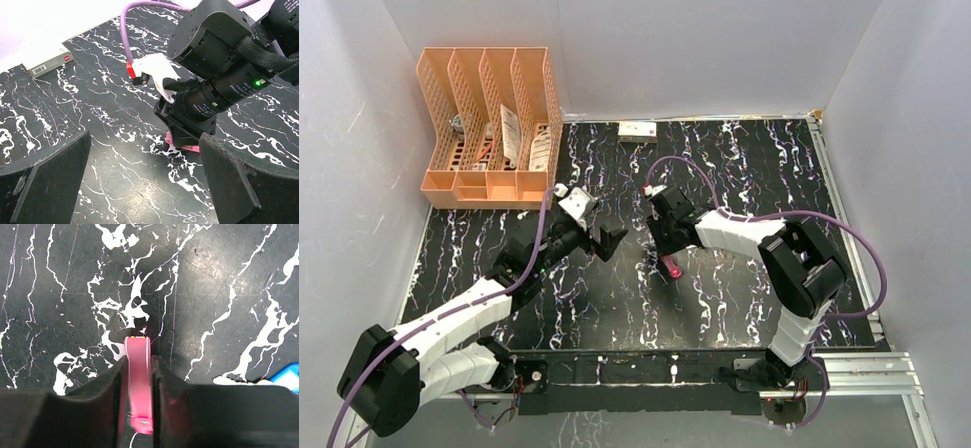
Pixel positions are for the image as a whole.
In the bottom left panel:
How far away does the blue key at column 288, row 377 sit from the point where this was shot? A rough figure will do. Spell it out.
one hundred forty-four millimetres
Could you estimate how far pixel column 81, row 417 is from the camera? A rough figure will do. Spell it out.
forty-four millimetres
Could you check if pixel column 201, row 263 is closer to the camera than 80 millimetres?
no
How much is the distance from the blue key at column 288, row 377 to pixel column 215, row 343? A rough figure will do. Spell it out.
sixty-five millimetres
